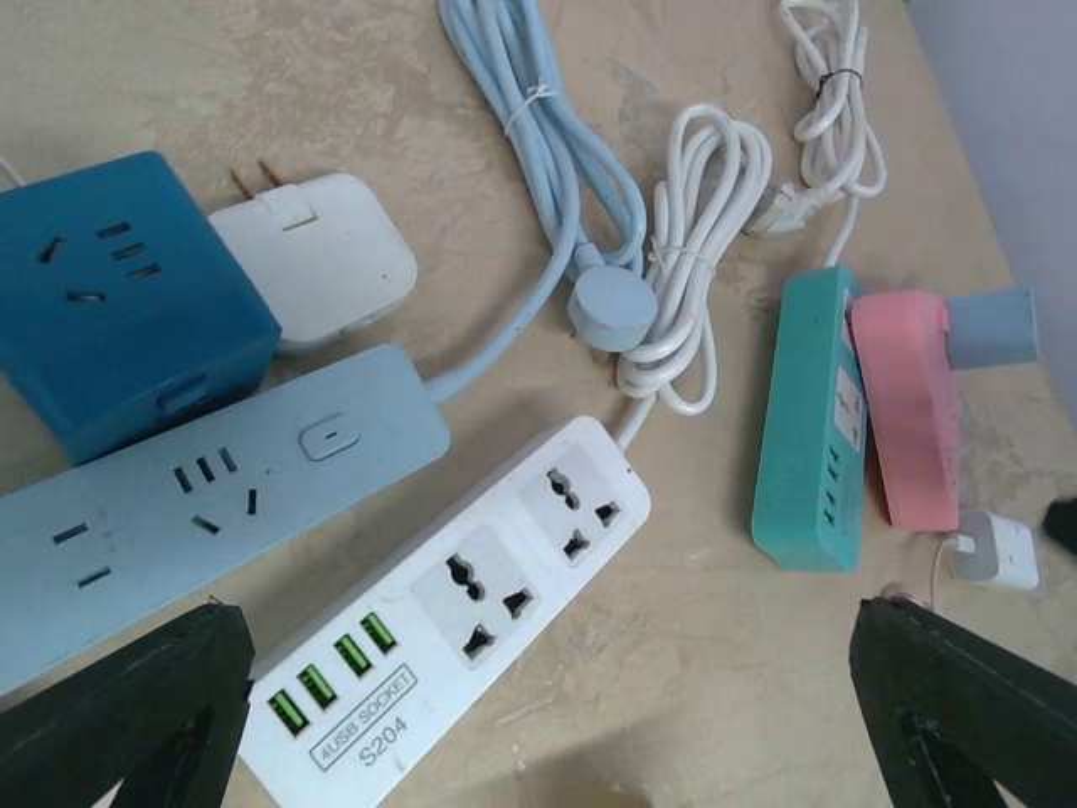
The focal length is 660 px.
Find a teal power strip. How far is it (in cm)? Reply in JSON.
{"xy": [810, 487], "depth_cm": 29.2}
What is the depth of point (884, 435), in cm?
34.6
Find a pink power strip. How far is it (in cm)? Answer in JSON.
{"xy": [899, 327], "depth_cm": 32.1}
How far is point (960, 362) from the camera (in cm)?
37.9
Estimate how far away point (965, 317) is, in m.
0.375
